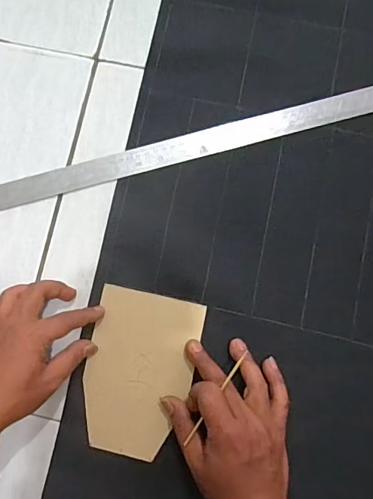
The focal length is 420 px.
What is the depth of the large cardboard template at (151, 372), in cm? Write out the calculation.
Edges: (157, 294), (120, 455)
Actual size ≈ 16.8 cm
Apparent size = √((157 − 120)² + (455 − 294)²) = 165 px
Distance = focal length × actual size / apparent size = 420 × 16.8 / 165 = 42.8 cm
